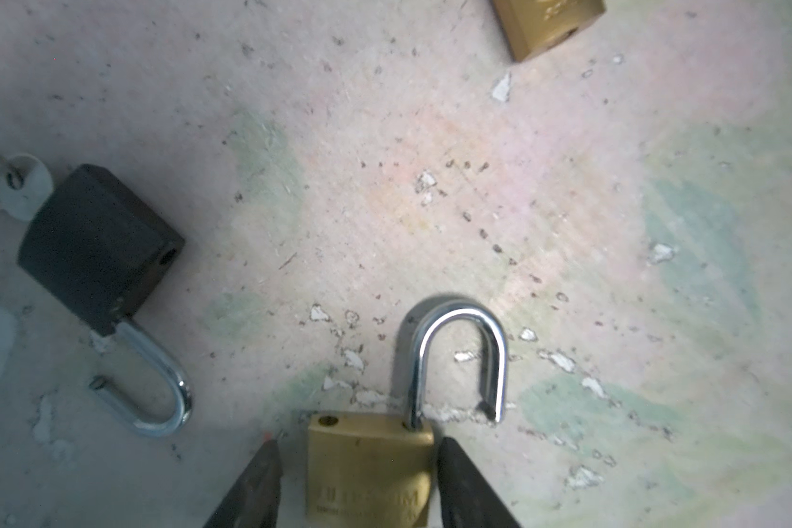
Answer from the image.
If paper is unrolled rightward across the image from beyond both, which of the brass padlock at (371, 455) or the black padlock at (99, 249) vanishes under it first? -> The black padlock.
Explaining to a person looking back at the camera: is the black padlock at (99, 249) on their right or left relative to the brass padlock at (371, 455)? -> Right.
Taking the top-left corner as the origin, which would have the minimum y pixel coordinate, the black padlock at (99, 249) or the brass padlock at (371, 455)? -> The black padlock.
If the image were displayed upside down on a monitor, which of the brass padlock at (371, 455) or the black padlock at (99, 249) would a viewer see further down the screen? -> The black padlock.
